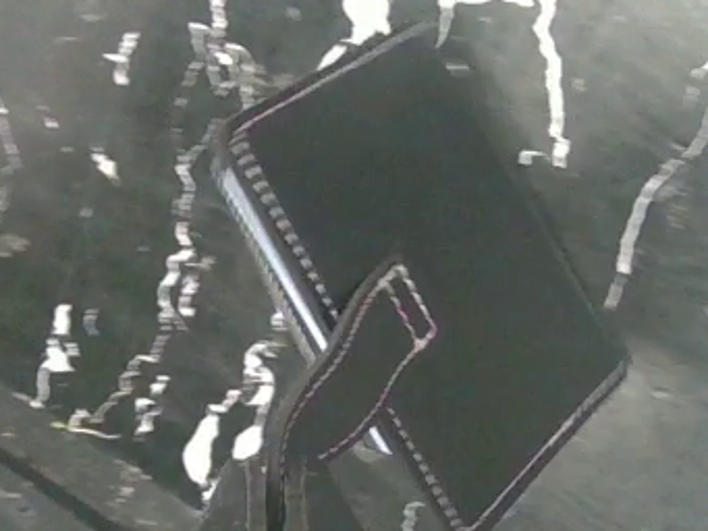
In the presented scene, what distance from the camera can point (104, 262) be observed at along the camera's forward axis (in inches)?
11.64

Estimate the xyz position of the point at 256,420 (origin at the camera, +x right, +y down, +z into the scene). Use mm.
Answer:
(-32, 50, 286)

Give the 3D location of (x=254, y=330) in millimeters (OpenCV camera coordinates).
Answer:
(-31, 21, 279)

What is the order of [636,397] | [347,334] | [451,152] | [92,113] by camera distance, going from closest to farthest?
1. [347,334]
2. [451,152]
3. [636,397]
4. [92,113]

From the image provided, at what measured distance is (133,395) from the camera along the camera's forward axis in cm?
30.3

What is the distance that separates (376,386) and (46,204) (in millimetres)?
174

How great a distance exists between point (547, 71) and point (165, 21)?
11.2 centimetres

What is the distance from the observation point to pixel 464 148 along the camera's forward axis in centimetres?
22.1

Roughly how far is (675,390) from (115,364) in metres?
0.18

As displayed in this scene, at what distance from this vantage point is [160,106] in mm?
276

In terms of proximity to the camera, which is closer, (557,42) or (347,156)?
(347,156)

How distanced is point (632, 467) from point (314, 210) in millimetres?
123

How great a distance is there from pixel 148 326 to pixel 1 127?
84 millimetres

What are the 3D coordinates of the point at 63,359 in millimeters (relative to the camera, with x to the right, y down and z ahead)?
(-103, 33, 311)

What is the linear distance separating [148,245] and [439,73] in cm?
11.3

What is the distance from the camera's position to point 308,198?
18.0cm

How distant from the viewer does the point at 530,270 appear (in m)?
0.22

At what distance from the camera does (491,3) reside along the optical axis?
0.23m

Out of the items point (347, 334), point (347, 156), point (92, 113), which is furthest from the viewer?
point (92, 113)

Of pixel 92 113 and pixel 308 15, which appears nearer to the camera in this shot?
pixel 308 15

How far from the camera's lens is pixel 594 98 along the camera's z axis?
22.9 cm

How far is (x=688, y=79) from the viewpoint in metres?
0.22
